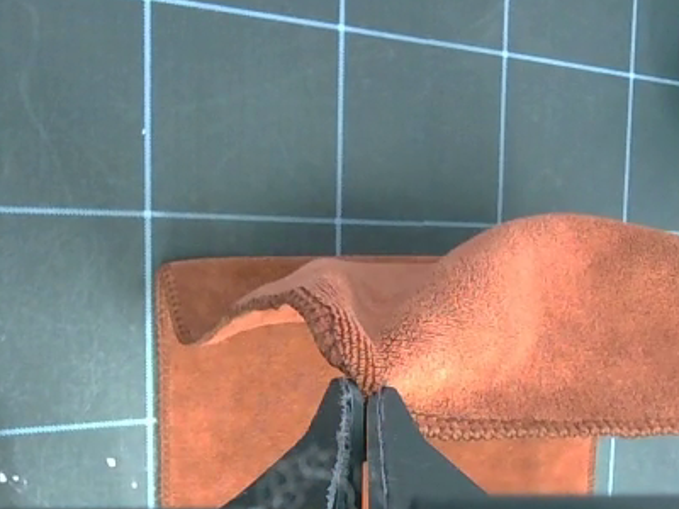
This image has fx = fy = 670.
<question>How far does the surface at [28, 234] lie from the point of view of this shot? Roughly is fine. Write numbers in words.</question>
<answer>thirteen inches</answer>
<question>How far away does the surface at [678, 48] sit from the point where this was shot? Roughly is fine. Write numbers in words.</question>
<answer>nineteen inches</answer>
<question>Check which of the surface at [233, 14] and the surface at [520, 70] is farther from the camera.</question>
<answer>the surface at [520, 70]</answer>
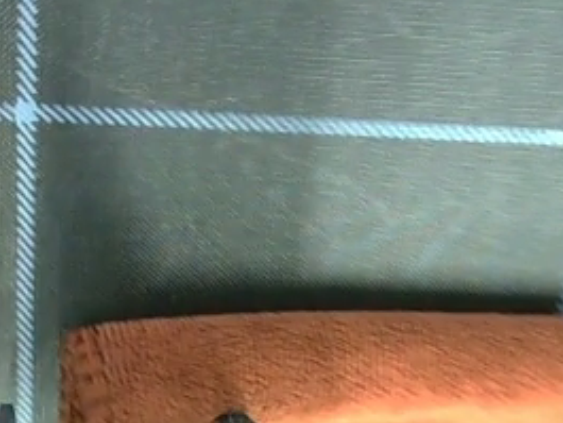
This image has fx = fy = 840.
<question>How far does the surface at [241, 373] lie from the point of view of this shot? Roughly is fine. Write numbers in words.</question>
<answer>six inches</answer>
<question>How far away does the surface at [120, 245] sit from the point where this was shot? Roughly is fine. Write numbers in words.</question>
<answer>six inches</answer>
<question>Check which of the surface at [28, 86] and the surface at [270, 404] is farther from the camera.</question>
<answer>the surface at [270, 404]</answer>
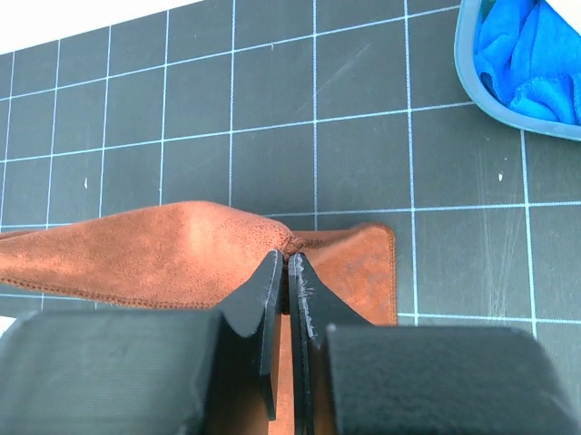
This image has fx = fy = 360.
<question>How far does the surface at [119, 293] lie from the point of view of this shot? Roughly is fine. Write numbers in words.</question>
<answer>nine inches</answer>
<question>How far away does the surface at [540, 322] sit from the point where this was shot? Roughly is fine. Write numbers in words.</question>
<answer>thirteen inches</answer>
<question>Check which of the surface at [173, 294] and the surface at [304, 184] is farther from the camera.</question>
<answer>the surface at [304, 184]</answer>
